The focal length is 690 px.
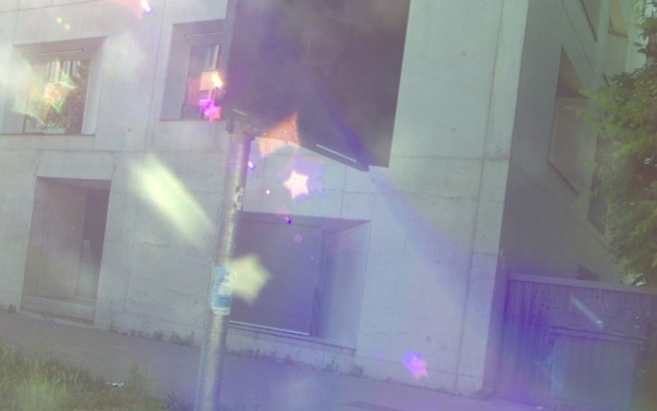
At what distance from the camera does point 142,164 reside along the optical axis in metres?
14.5

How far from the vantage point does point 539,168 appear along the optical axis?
1232 cm

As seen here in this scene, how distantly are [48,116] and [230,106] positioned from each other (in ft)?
50.3

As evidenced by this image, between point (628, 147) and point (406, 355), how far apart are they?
514 centimetres

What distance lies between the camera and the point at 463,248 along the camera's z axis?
1088 centimetres

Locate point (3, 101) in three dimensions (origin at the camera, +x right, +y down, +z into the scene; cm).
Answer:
(-789, -239, 1714)

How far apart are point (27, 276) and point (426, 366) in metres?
9.95

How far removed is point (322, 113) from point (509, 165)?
5224mm

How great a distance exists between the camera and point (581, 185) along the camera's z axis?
15.8 meters

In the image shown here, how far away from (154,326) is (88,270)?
449 cm

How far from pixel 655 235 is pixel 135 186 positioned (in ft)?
33.3

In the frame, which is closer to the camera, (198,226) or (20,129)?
(198,226)

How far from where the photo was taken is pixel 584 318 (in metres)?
9.61

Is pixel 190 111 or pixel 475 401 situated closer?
pixel 475 401

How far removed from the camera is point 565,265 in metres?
15.1

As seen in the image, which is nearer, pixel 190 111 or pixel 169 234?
pixel 169 234

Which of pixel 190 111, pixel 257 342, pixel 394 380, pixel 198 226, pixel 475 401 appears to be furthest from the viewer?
pixel 190 111

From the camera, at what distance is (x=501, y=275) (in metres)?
10.7

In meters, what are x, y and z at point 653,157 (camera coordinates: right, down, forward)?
(3.48, -0.48, 7.55)

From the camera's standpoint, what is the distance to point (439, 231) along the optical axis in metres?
11.1

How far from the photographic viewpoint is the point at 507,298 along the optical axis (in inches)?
441

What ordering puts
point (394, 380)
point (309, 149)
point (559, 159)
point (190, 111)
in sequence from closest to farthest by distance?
point (309, 149) → point (394, 380) → point (559, 159) → point (190, 111)

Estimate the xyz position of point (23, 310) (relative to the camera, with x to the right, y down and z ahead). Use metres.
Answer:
(-6.97, 2.32, 15.68)
